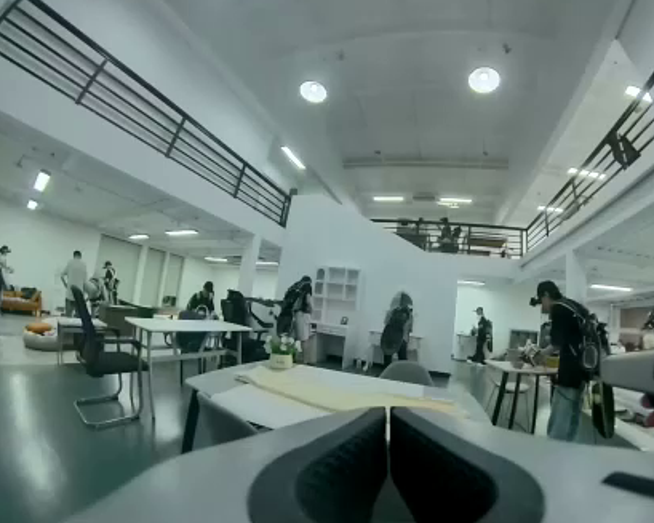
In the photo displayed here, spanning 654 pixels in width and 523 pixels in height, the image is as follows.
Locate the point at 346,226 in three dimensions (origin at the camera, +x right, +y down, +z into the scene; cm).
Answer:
(40.9, -78.0, 533.5)

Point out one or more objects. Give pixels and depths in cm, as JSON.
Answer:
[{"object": "pants", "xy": [333, 387], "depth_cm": 96.6}]

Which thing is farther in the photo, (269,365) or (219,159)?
(219,159)

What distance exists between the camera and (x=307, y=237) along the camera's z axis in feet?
18.706

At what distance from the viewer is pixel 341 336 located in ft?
15.828

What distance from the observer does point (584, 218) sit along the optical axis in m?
2.087

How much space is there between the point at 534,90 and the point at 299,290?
644.3 cm

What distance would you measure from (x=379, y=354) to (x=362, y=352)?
1.159ft

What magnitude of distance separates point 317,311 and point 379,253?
1.769m

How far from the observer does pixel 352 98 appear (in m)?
5.644

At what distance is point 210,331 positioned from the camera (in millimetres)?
2279

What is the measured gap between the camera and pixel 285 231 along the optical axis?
6.036m

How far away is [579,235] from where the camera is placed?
7.474ft

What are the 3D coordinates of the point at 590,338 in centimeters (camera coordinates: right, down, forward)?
(168.8, 47.7, 93.0)

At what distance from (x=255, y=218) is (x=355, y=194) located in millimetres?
5671

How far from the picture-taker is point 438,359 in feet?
12.913

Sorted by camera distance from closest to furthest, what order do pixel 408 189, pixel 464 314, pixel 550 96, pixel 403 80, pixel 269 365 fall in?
pixel 269 365
pixel 550 96
pixel 403 80
pixel 464 314
pixel 408 189

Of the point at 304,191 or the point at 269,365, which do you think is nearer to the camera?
the point at 269,365
